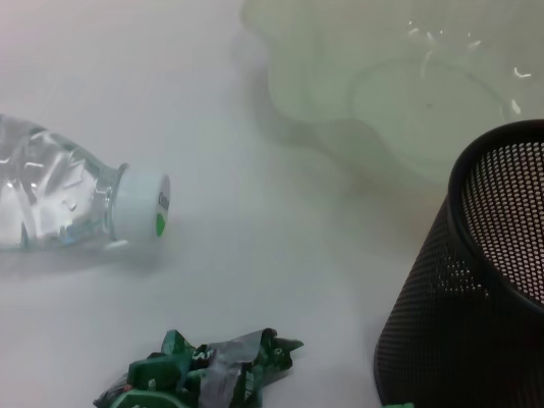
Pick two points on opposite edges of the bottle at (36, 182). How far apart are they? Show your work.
Actual size ≈ 5.2 cm
Edge pixels: (31, 250), (41, 126)
Apparent size = √((41 − 31)² + (250 − 126)²) = 124 px
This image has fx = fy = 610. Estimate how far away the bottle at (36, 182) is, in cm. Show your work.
Depth = focal length × actual size ÷ apparent size = 610 × 5.2 ÷ 124 = 25.6 cm
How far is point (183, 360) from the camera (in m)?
0.222
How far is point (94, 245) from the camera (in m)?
0.286
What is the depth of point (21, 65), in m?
0.367
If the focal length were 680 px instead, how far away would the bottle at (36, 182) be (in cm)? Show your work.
Depth = focal length × actual size ÷ apparent size = 680 × 5.2 ÷ 124 = 28.5 cm
